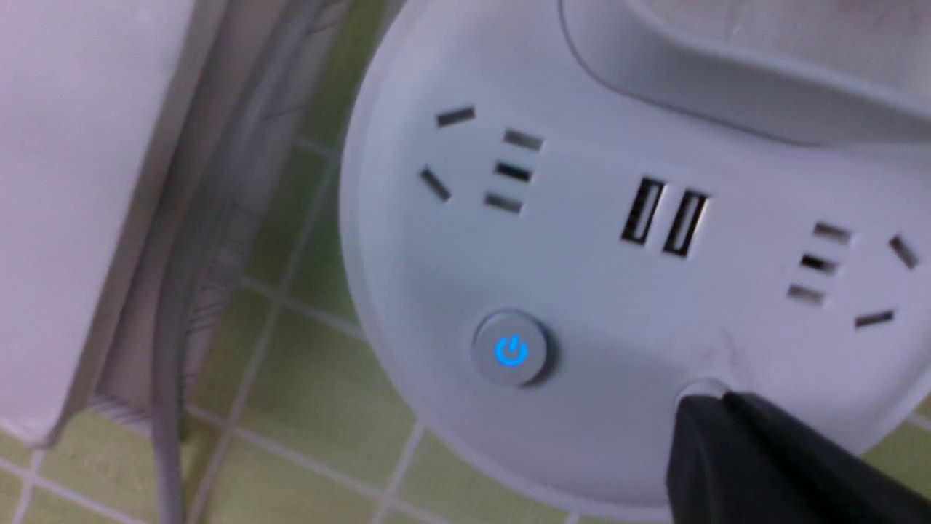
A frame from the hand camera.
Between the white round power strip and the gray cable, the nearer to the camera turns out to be the white round power strip.
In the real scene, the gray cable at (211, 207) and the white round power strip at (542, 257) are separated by 8.3 centimeters, point to point.
